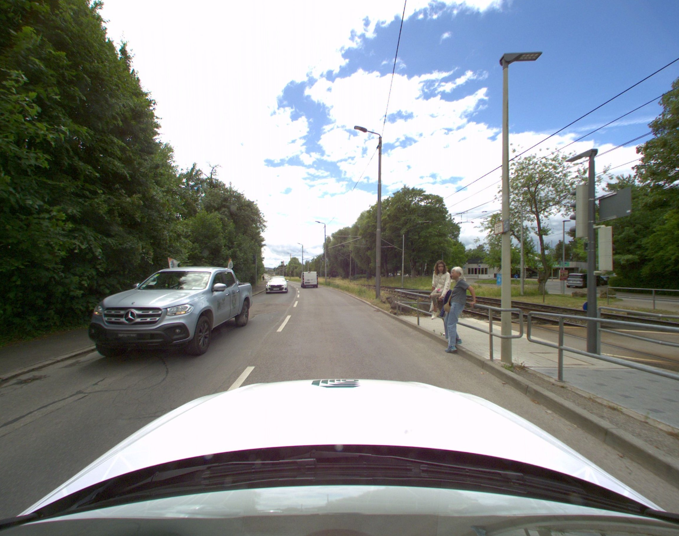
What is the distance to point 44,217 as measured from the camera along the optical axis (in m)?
6.90

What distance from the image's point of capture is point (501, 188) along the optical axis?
492 centimetres

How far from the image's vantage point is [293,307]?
13373 mm

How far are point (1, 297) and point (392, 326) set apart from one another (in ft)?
31.2

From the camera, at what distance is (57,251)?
19.5 ft

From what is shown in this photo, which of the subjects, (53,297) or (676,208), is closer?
(53,297)

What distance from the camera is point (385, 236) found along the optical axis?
54.6 metres

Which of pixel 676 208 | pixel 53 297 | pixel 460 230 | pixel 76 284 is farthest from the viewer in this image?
pixel 460 230

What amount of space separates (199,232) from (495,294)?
22929 millimetres

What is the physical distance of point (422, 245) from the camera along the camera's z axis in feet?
154

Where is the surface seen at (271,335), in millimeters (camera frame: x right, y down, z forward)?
(-1729, 1690, 7227)

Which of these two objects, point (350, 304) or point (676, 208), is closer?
point (350, 304)

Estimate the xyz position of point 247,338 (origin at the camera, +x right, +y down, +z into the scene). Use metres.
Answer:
(-2.21, 1.69, 6.85)

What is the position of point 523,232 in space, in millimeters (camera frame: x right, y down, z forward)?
(14445, -2753, 23043)

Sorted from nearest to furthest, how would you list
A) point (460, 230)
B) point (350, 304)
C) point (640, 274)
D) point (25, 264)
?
point (25, 264), point (350, 304), point (640, 274), point (460, 230)

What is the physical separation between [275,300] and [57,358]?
40.3 feet

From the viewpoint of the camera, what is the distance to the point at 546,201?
23.7 meters

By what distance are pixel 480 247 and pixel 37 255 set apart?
98.9 ft

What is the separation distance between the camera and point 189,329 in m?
5.41

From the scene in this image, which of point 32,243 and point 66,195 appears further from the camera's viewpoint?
point 66,195

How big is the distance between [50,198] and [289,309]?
8.27 m

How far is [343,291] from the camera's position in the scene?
78.4ft

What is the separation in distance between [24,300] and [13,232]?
175cm
